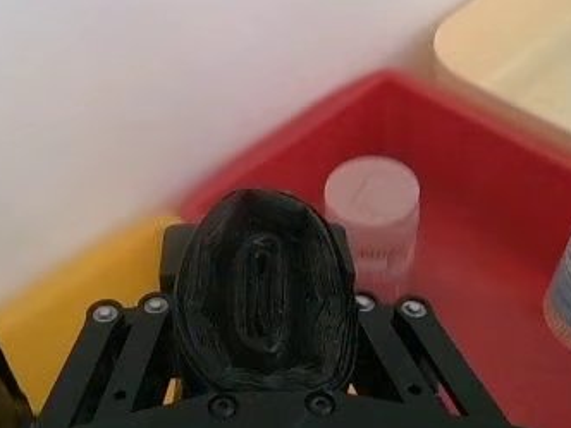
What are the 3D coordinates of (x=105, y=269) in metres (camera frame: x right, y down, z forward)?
(-0.098, 0.030, 0.365)

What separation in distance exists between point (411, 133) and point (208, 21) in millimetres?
159

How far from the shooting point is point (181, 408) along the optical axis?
0.402 ft

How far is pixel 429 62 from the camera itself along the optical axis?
0.498m

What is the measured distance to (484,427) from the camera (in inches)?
4.70

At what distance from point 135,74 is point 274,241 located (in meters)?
0.220

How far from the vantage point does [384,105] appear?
455 mm

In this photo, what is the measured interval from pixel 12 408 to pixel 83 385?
0.132 metres

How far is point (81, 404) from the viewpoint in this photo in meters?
0.137

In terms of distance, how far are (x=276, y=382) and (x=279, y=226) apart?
0.037m

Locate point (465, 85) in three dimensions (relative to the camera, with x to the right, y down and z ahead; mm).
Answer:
(110, -80, 422)

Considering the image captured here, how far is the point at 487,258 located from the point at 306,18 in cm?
18.3

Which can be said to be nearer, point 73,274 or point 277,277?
point 277,277

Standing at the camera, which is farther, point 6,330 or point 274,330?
point 6,330

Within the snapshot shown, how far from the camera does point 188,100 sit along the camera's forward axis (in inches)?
15.04

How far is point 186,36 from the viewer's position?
0.363 m

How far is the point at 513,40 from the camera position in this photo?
0.522m

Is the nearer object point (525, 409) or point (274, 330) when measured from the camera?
point (274, 330)

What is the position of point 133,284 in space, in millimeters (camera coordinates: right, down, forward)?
(-86, 40, 380)

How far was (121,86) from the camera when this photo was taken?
34.9 cm

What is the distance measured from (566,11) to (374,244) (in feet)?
1.055
